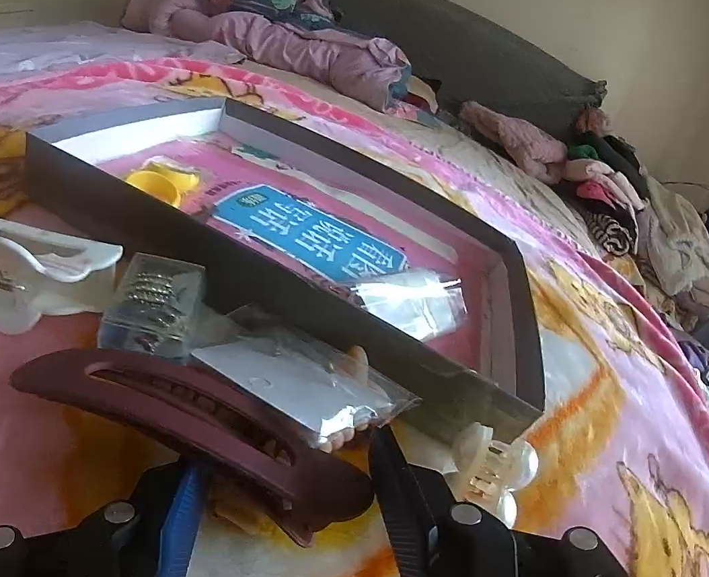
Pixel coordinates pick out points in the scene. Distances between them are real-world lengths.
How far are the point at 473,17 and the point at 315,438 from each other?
2213mm

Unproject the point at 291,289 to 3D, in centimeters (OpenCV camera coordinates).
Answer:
(-2.4, 0.0, 15.8)

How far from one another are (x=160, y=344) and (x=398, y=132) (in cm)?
91.7

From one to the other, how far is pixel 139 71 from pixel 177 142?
12.22 inches

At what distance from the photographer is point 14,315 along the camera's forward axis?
0.376ft

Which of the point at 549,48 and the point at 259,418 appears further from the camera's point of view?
the point at 549,48

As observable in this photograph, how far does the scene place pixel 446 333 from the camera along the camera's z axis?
0.807 feet

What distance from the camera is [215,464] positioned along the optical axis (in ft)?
0.28

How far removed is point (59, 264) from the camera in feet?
0.40

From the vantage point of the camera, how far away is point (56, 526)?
0.266 feet

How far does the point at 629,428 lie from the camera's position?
263mm

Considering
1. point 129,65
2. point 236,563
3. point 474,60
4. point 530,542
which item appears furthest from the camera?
point 474,60

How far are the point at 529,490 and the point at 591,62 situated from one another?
2.33 meters

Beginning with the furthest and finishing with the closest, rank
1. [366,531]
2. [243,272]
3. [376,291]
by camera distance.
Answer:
[376,291] → [243,272] → [366,531]

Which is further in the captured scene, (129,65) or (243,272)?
(129,65)

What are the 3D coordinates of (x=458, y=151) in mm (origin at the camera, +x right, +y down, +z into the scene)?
(292, -375, 1070)

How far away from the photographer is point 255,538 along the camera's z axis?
110 mm

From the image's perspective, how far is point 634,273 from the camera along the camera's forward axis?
1352mm

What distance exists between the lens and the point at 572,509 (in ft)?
0.54

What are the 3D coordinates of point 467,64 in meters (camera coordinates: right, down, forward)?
(0.574, -1.073, 1.726)

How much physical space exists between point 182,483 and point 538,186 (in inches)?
56.59

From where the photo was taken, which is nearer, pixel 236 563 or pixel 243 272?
pixel 236 563

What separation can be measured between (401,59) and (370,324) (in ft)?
4.11
